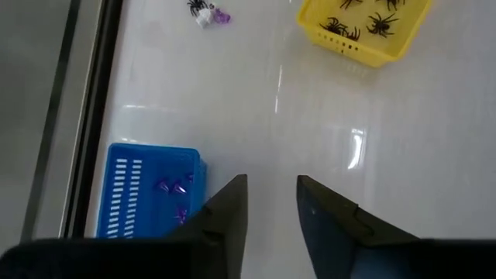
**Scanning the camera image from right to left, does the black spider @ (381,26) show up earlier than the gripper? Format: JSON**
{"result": "yes"}

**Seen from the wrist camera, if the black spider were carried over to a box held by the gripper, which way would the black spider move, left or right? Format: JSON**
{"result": "left"}

